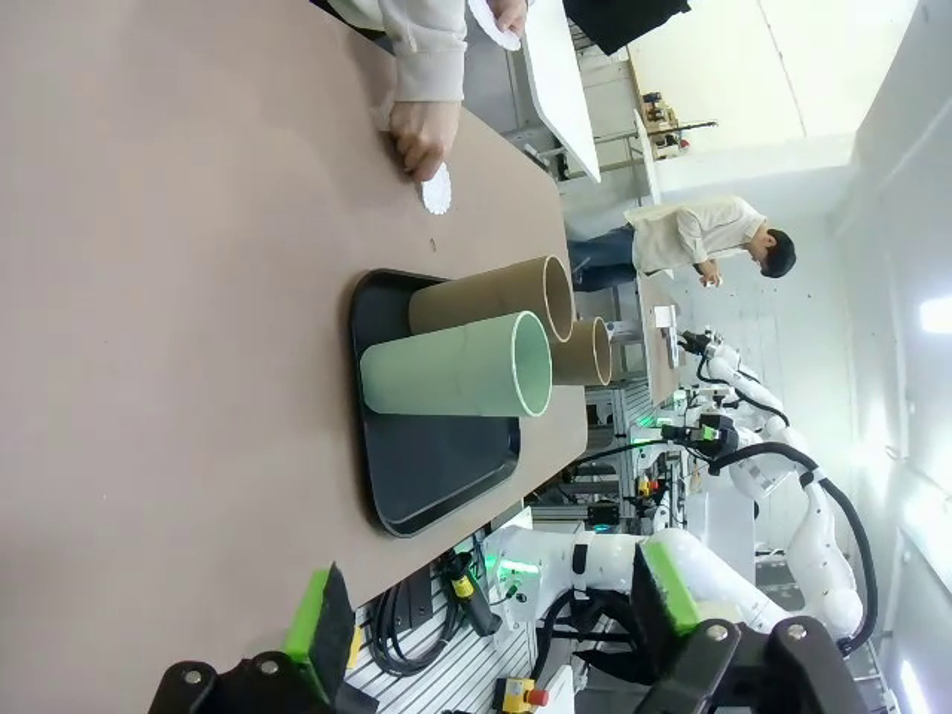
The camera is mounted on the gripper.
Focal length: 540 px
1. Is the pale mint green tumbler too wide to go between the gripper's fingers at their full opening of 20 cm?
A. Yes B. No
B
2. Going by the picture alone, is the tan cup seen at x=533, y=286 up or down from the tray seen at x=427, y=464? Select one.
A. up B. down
A
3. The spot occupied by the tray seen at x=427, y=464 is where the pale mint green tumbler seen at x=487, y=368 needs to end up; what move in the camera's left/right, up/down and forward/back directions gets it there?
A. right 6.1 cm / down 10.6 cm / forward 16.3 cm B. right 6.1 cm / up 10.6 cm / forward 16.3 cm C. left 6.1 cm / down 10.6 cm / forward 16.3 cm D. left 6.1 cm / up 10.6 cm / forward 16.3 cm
C
